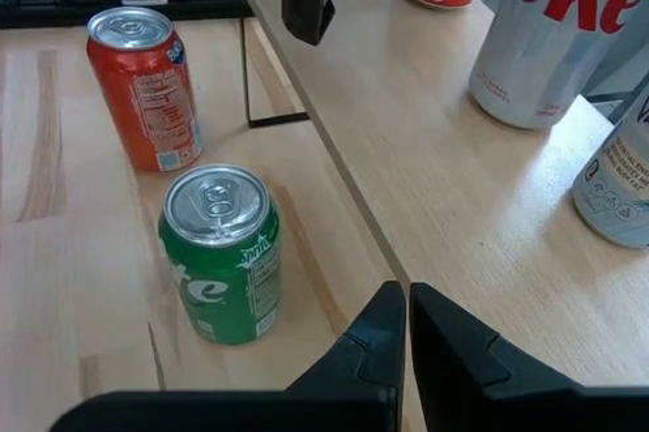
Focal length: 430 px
What's the camera's distance to the green lemon-lime can @ (221, 255)? A rough figure will do. Answer: 21 cm
For a two-finger grasp, how wide is the green lemon-lime can @ (221, 255)? A rough figure will do. Answer: 6 cm
How far is the orange soda can @ (145, 89) from me, looking through this camera? A rough figure will do. Answer: 30 cm
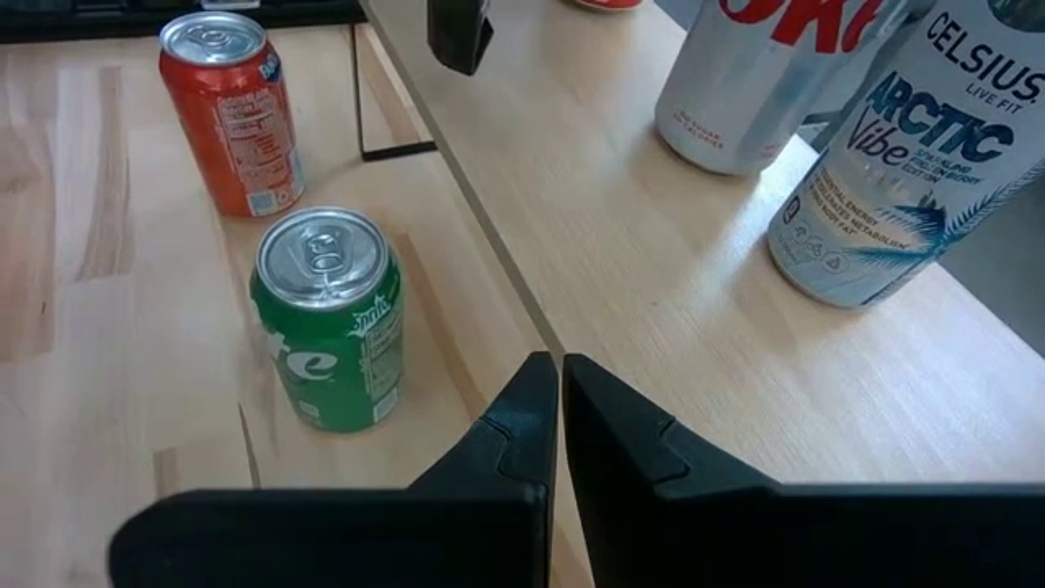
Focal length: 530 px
What's the camera's distance to the green Sprite can @ (327, 319)? A rough figure will do. Answer: 21 cm
For a two-finger grasp, how wide is the green Sprite can @ (327, 319)? A rough figure will do. Answer: 6 cm
How far is the orange-red can @ (232, 113) from me, looking through this camera? A rough figure will do. Answer: 30 cm
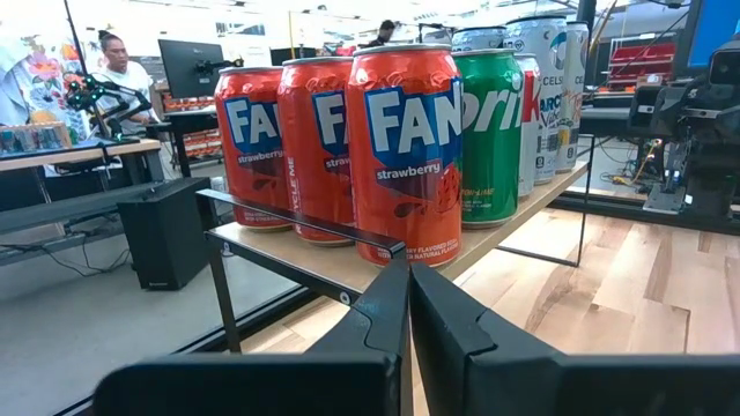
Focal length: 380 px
What's the camera's distance to the red Fanta strawberry cans? A rough figure will do. Answer: 19 cm
For a two-finger grasp, how wide is one of the red Fanta strawberry cans? A rough figure will do. Answer: 6 cm
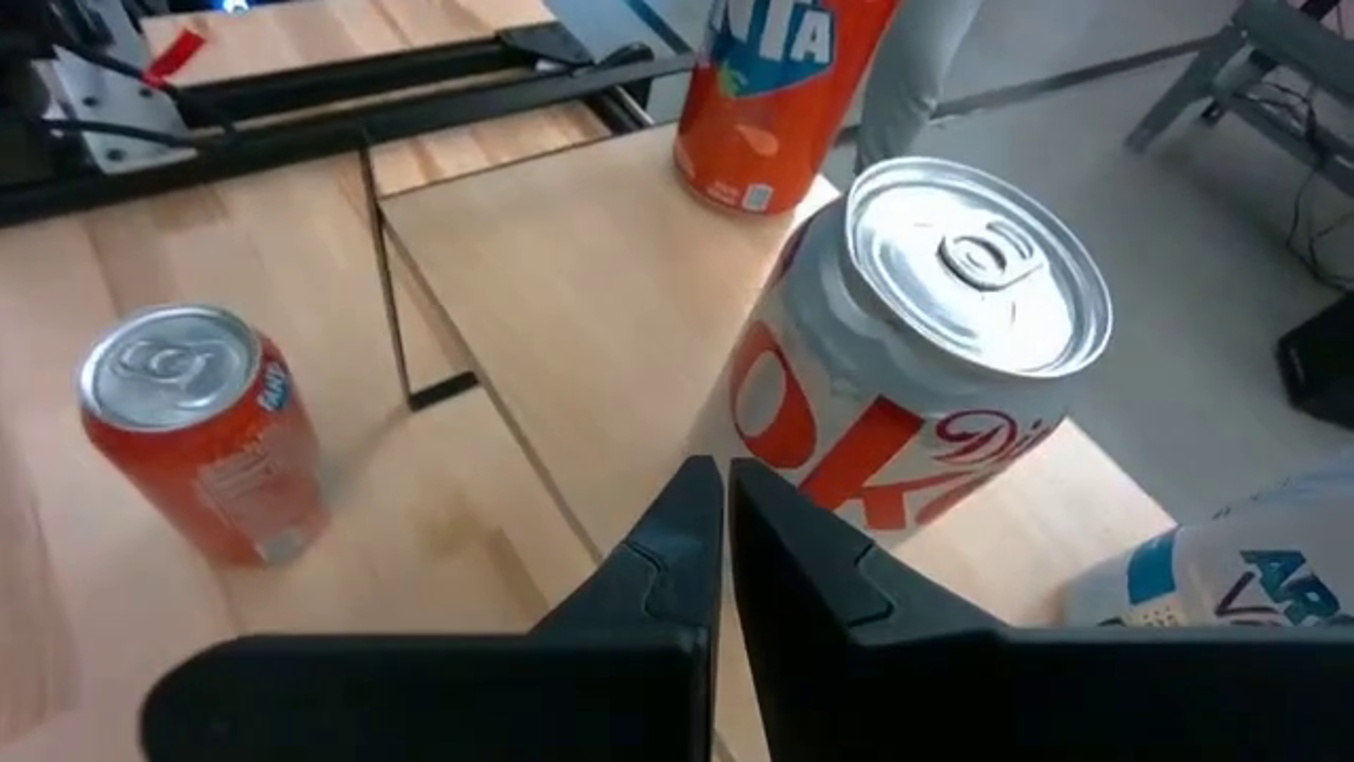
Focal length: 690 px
What's the camera's distance to the red can @ (202, 432)? A rough figure will do. Answer: 23 cm
For a two-finger grasp, how wide is the red can @ (202, 432)? A rough figure will do. Answer: 7 cm
